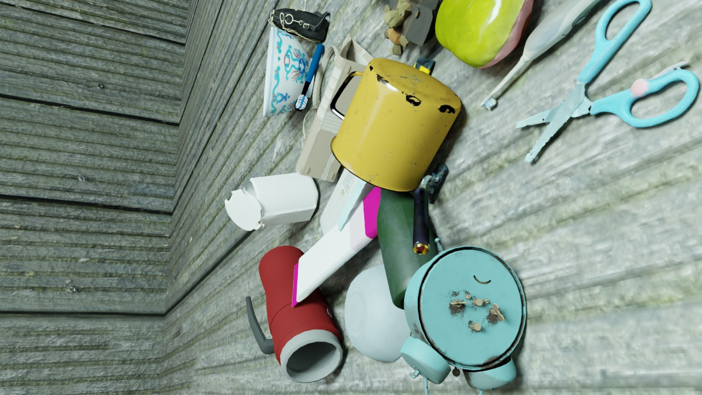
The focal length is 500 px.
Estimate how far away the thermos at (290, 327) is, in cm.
69.1
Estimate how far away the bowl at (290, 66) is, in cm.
83.3
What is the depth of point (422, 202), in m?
0.428
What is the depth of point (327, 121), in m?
0.699
